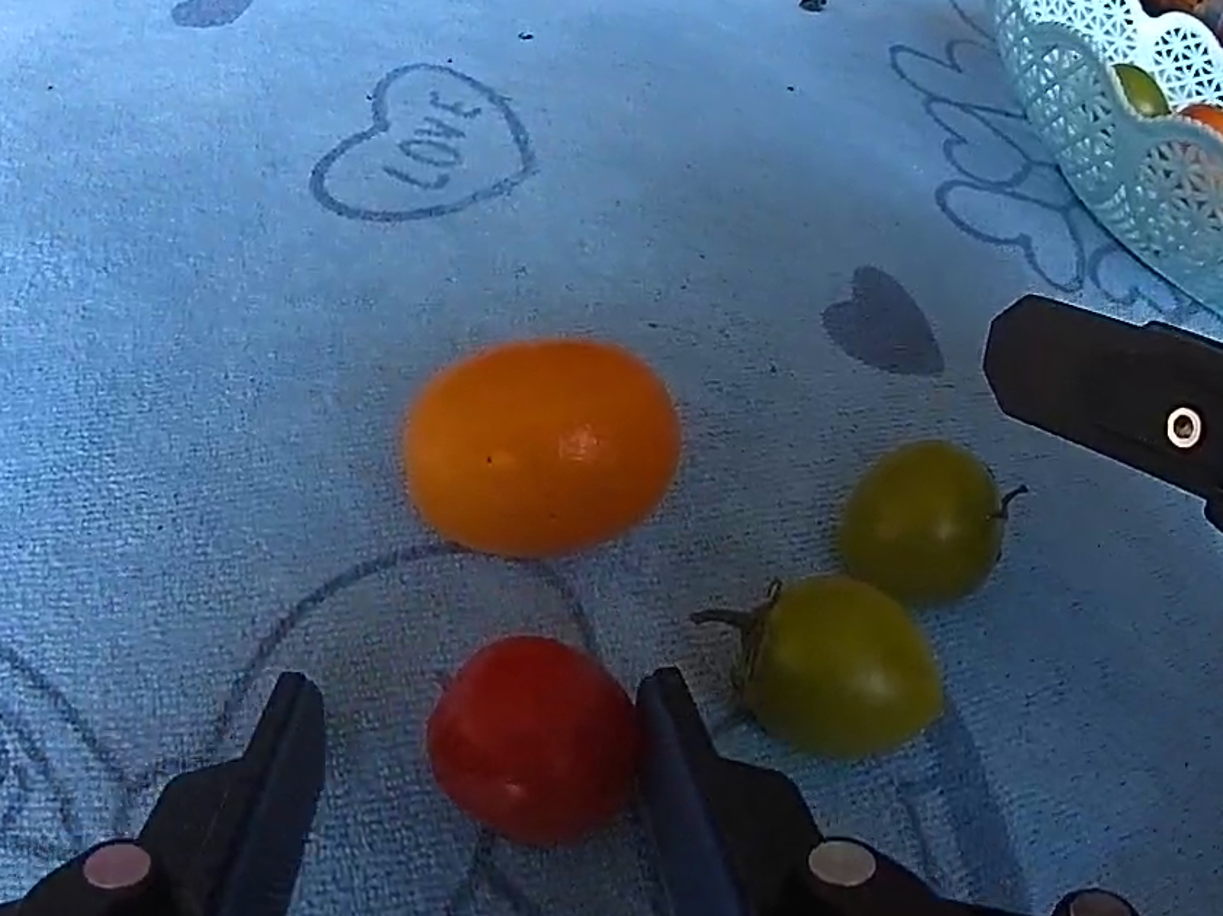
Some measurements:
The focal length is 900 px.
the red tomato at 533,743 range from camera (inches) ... 4.2
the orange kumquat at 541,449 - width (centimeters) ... 4.5
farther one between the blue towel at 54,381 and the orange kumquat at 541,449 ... blue towel
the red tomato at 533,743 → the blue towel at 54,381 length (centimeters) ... 12.5
